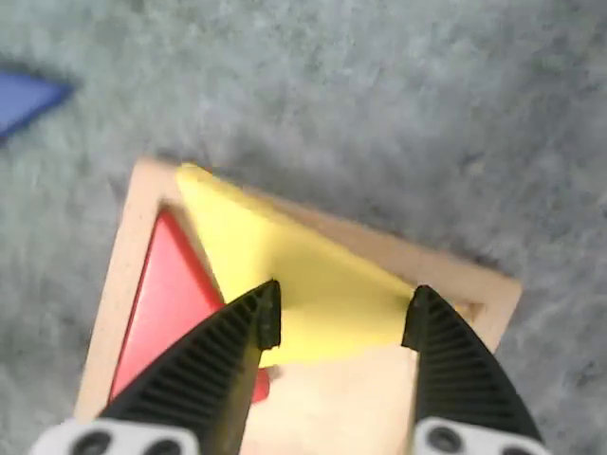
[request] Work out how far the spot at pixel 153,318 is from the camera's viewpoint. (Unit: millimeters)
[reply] 136
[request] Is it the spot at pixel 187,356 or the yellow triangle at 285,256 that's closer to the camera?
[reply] spot at pixel 187,356
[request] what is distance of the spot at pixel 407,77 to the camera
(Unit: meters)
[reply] 0.127
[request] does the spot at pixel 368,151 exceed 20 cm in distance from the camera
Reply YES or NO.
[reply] NO
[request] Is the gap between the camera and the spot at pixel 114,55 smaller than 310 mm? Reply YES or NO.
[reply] YES
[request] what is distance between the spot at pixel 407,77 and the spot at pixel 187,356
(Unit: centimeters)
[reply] 9.7
